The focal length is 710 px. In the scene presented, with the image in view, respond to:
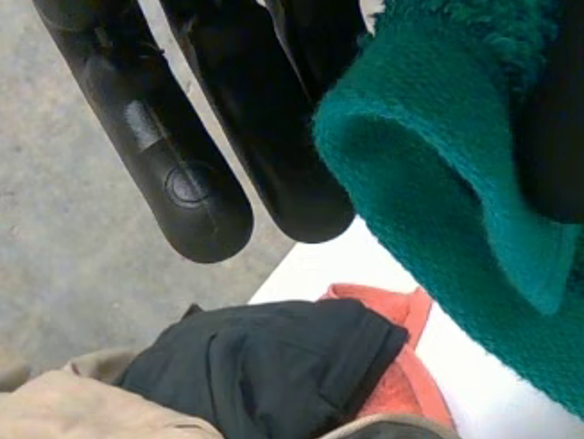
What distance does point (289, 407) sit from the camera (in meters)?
0.284

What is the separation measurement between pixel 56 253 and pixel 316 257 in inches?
8.38

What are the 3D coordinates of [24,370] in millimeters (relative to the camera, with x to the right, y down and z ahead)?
(-176, 101, 493)

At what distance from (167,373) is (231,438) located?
0.081 m

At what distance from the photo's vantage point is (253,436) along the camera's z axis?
0.898 feet

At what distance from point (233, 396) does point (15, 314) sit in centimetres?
37.6

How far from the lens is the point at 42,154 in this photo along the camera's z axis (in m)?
0.580

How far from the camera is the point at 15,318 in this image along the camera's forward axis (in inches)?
23.92

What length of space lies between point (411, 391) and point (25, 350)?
1.376 feet

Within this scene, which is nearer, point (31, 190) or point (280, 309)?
point (280, 309)

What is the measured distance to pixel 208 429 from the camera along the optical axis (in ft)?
0.911

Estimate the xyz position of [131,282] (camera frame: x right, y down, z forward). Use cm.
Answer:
(-13.2, 5.3, 61.4)

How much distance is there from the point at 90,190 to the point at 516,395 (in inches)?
16.78

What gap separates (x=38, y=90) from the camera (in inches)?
22.41

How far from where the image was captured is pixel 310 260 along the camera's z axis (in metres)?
0.555

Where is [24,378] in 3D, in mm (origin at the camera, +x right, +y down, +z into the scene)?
(-175, 106, 489)

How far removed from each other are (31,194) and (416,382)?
0.395 meters

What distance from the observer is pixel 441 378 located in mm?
297

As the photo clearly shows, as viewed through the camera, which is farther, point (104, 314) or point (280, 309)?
point (104, 314)

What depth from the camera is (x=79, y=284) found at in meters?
0.608
